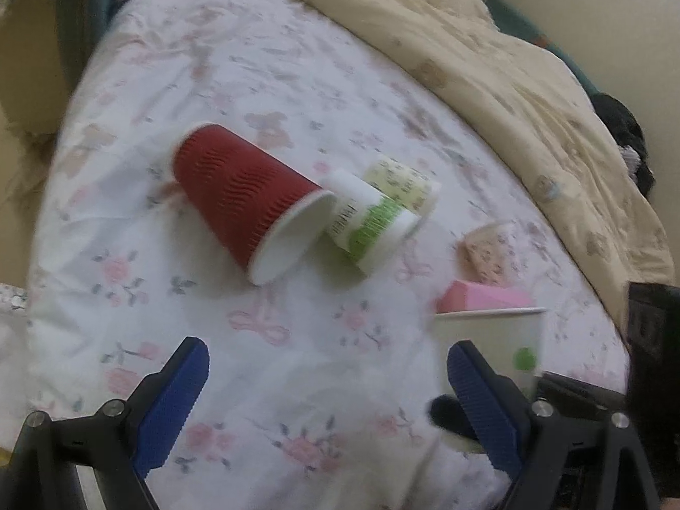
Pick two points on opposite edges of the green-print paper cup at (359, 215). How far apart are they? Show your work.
True size ≈ 5.7 cm
Opposite edges: (336, 244), (379, 191)
Apparent size = √((379 − 336)² + (244 − 191)²) = 68 px
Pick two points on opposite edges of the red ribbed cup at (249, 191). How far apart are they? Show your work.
True size ≈ 7.1 cm
Opposite edges: (208, 224), (284, 164)
Apparent size = √((284 − 208)² + (224 − 164)²) = 97 px
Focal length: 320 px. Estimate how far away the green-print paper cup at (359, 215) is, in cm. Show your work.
Depth = focal length × true size / apparent size = 320 × 5.7 / 68 = 26.8 cm
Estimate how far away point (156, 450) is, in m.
0.068
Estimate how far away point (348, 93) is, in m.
0.419
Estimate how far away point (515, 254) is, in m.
0.311
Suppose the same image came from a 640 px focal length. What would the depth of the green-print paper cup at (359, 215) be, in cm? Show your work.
Depth = focal length × true size / apparent size = 640 × 5.7 / 68 = 53.6 cm
